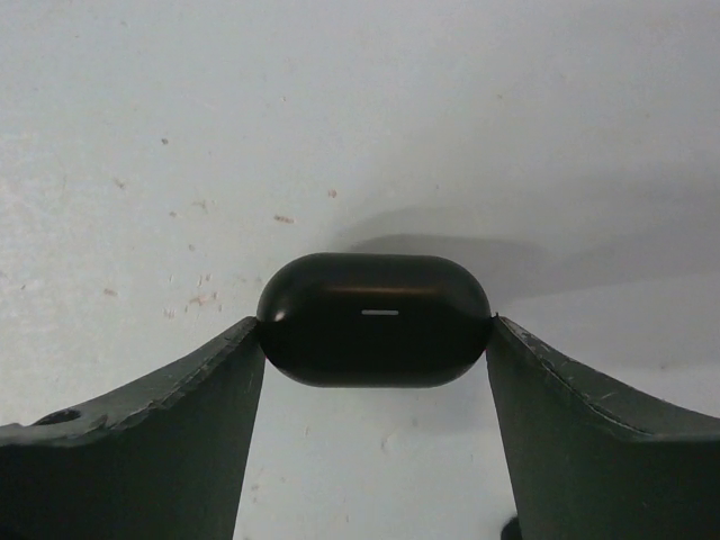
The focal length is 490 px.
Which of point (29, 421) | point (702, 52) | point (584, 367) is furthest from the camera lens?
point (29, 421)

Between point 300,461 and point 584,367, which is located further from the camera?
point 300,461

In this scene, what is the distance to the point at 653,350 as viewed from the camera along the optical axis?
16.5 cm

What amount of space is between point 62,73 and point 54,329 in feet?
0.266

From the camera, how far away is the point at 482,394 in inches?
6.67

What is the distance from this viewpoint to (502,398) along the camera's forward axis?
0.424 feet

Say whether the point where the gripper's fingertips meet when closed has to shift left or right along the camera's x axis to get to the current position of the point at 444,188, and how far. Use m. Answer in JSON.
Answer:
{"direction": "right", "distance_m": 0.022}

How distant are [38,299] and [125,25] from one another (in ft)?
0.299

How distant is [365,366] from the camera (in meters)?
0.133

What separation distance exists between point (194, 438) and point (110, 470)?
2.9cm

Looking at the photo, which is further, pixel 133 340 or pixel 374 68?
pixel 133 340

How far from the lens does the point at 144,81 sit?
14.3 centimetres

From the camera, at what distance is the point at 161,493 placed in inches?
3.10

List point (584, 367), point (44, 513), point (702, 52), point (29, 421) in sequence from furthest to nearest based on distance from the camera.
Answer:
point (29, 421), point (702, 52), point (584, 367), point (44, 513)

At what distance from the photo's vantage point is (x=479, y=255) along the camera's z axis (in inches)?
6.15

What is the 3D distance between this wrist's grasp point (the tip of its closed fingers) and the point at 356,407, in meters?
0.038

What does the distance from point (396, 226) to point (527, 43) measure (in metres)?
0.066

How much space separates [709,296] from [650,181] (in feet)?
0.154

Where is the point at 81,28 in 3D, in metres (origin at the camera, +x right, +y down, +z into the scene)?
(-0.079, -0.069, 0.140)

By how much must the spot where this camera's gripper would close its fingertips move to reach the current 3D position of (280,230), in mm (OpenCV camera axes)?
(-30, -30, 5)

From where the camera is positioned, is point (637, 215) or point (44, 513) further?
point (637, 215)

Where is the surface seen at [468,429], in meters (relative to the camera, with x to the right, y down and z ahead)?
(0.039, 0.058, 0.173)

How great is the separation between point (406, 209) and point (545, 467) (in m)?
0.084

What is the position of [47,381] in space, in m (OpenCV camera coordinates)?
(-0.108, 0.039, 0.169)

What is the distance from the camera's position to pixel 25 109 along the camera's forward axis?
0.478ft

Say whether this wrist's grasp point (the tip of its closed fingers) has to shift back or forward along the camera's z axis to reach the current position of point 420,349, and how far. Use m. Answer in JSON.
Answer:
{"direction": "back", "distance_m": 0.018}

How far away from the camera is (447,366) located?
0.134 metres
